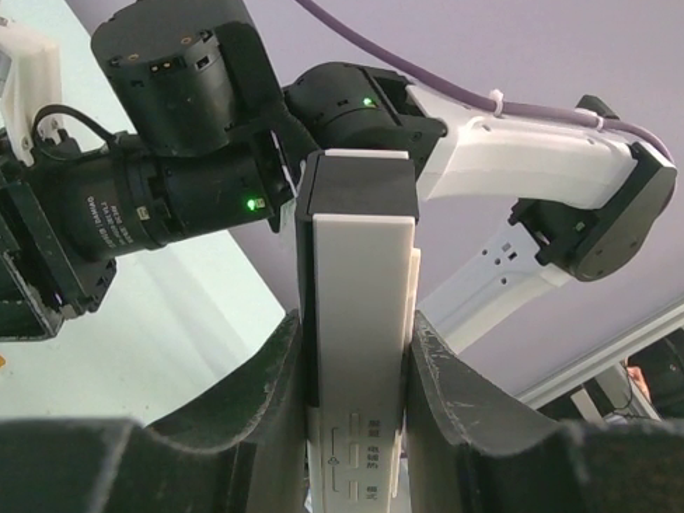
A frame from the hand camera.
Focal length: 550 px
The point at x=433, y=446 sits 7.9 cm from the camera.
The nearer to the camera, of the point at x=510, y=87 and the point at x=582, y=222, is the point at x=582, y=222.
The Euclidean distance from the point at x=433, y=446 to the point at x=582, y=222 measures 38.1 cm.
The vector from the point at x=159, y=149 to the point at x=554, y=346 has a length of 76.2 cm.
Comparing the point at x=159, y=149 with the point at x=639, y=231, the nearer to the camera is the point at x=159, y=149.
By my estimate, the point at x=554, y=346 is 86.1 cm from the camera.
